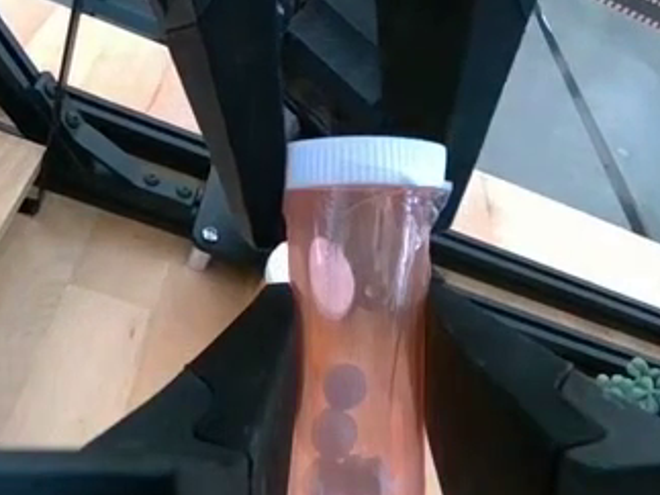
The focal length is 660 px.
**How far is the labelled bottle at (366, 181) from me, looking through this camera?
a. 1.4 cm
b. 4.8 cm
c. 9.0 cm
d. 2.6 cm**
c

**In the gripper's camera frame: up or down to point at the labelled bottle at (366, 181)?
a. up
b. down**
a

